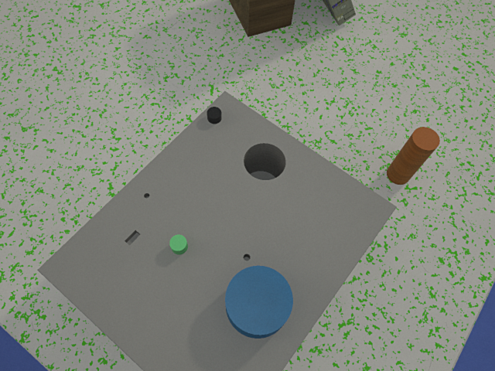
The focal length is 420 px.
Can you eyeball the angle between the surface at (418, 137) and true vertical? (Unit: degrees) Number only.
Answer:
90
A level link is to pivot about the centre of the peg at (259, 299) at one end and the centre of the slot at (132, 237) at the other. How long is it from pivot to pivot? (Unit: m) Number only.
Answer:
0.10
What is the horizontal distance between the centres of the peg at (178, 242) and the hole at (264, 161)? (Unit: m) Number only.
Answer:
0.10
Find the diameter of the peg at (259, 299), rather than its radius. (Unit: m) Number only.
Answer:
0.04
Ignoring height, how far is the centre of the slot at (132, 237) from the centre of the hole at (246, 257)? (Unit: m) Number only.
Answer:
0.08
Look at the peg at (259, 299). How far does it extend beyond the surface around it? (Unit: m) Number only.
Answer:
0.02
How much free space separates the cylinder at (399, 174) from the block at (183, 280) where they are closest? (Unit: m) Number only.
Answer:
0.05
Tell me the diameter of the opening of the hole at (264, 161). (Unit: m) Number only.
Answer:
0.03
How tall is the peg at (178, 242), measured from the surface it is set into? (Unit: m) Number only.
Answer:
0.01
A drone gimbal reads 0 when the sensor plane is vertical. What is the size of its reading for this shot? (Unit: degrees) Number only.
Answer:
64
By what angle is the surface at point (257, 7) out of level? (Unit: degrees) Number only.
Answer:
90
